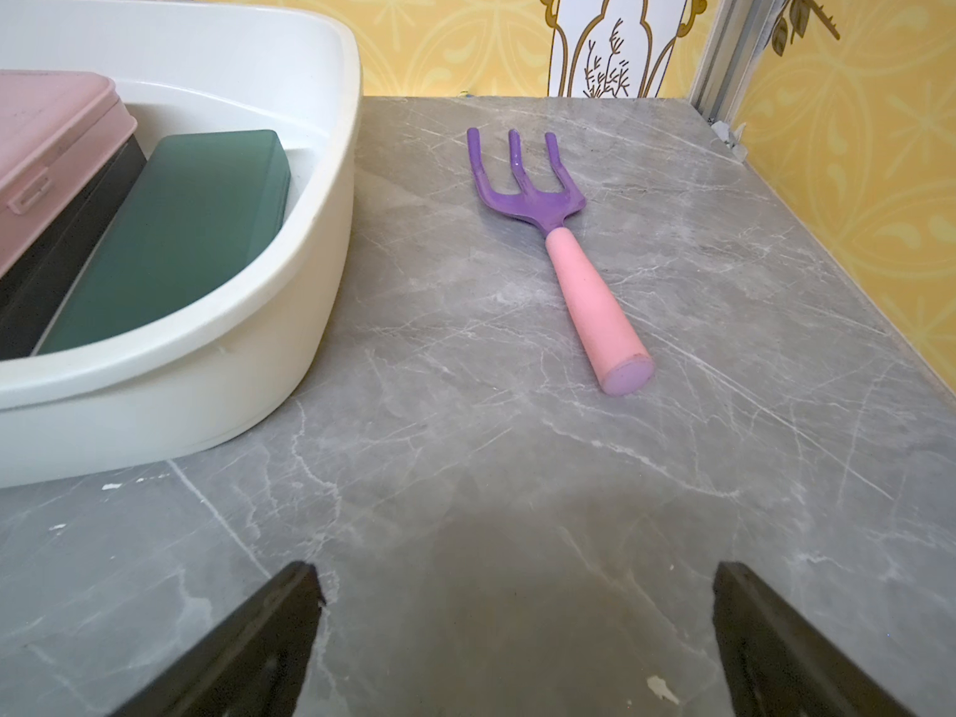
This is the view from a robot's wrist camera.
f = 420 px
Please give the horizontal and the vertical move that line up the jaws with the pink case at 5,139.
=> Left: 23.5 centimetres; up: 7.9 centimetres
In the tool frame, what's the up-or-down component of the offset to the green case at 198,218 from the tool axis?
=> Up: 4.5 centimetres
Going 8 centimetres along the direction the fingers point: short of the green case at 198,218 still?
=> Yes
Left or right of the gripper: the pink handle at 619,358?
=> Right
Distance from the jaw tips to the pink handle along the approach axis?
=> About 10.6 centimetres
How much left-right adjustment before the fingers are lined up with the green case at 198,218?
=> Left: 16.1 centimetres
